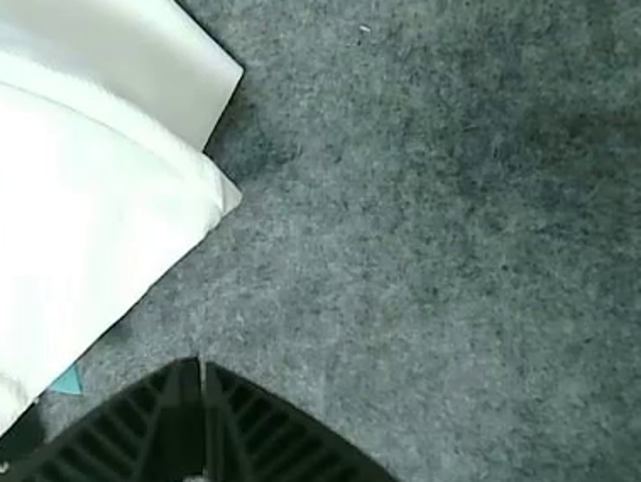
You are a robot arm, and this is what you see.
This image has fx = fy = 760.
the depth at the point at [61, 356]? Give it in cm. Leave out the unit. 21.4
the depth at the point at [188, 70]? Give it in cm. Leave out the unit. 24.6
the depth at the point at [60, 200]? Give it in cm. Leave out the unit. 19.6
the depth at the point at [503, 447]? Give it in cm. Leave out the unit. 24.8
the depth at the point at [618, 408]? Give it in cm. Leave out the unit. 24.6
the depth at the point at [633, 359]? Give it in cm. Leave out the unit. 24.6
